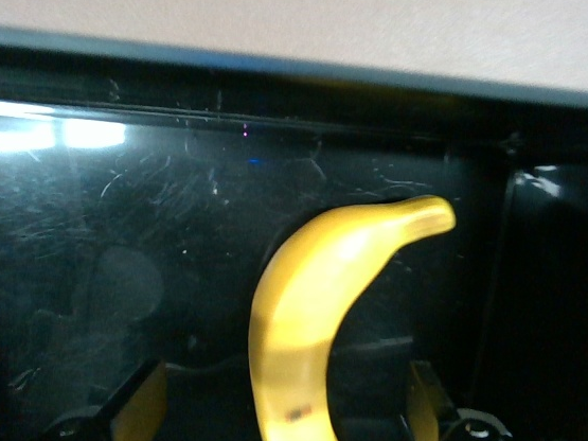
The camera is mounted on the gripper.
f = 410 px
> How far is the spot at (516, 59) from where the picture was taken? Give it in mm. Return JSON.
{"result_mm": 184}
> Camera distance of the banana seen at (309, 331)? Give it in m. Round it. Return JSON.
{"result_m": 0.16}
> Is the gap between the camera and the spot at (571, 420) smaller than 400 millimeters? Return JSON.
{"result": true}
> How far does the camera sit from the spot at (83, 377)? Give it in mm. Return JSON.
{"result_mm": 201}
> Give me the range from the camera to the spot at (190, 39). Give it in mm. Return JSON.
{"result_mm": 176}
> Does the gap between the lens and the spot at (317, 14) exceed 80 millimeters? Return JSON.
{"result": true}
